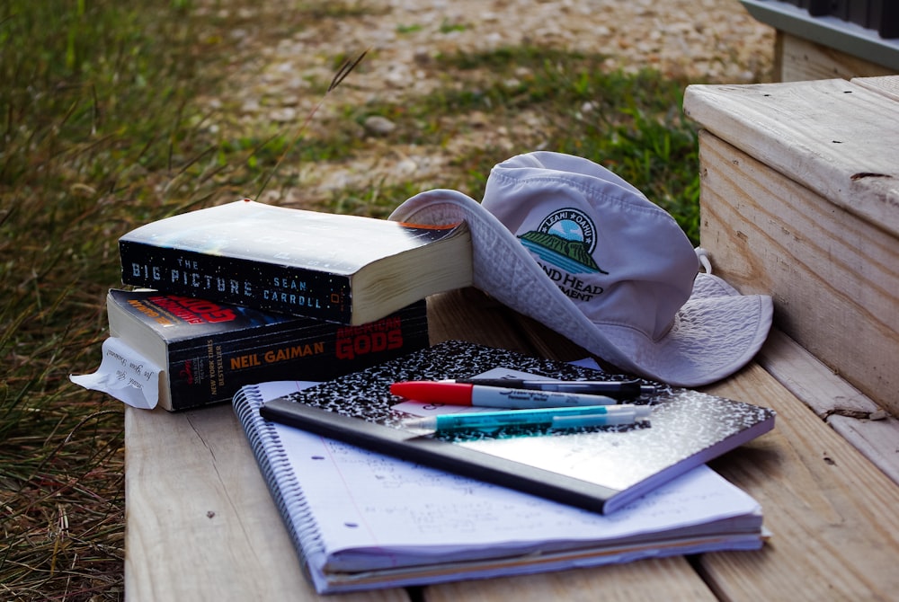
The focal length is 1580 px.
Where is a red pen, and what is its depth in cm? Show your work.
Position in the image: (493, 395)
Edge pixels: (390, 390), (617, 402)
Apparent span = sqrt((617 - 390)^2 + (402 - 390)^2) = 227 px
True span ≈ 12.4 cm
Distance = focal length * true span / apparent span = 1580 * 12.4 / 227 = 86.3 cm
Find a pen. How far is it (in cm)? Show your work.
Position in the image: (534, 418)
Edge pixels: (403, 423), (649, 412)
Apparent span = sqrt((649 - 403)^2 + (423 - 412)^2) = 246 px
True span ≈ 13.1 cm
Distance = focal length * true span / apparent span = 1580 * 13.1 / 246 = 84.1 cm
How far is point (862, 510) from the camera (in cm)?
80.1
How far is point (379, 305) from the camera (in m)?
0.925
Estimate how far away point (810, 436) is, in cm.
87.9
